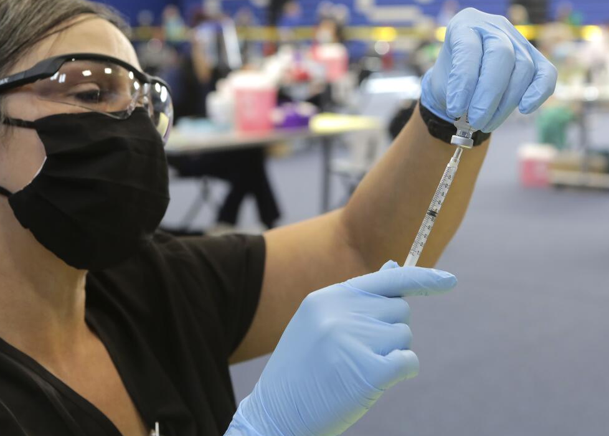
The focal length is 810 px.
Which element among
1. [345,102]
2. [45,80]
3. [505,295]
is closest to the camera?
[45,80]

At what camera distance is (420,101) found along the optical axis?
1.23 meters

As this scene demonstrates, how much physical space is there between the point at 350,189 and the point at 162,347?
157 inches

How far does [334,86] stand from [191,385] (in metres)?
7.29

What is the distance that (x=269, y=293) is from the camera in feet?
4.62

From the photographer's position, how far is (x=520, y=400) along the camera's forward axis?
2906 mm

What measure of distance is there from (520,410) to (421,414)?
35 centimetres

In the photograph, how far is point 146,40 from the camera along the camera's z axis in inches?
704

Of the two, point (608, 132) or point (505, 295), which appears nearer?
point (505, 295)

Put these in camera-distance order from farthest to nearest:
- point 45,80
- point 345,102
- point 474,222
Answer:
point 345,102 → point 474,222 → point 45,80

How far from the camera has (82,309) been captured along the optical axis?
1.29m

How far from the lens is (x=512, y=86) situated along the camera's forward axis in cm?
103

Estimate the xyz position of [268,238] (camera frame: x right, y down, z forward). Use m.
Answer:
(-0.07, 0.04, 1.47)

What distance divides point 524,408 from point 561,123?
422 centimetres

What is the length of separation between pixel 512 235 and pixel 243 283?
13.5 feet

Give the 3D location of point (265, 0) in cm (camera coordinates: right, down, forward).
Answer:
(-91, -507, 1891)

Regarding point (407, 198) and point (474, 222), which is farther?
point (474, 222)

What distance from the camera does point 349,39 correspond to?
55.9 feet

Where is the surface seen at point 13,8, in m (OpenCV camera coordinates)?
(-0.42, -0.30, 1.18)

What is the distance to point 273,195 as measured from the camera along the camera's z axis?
513 cm

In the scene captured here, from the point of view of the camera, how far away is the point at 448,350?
3.38 m

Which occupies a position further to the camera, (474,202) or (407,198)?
(474,202)

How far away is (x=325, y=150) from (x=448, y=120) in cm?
370
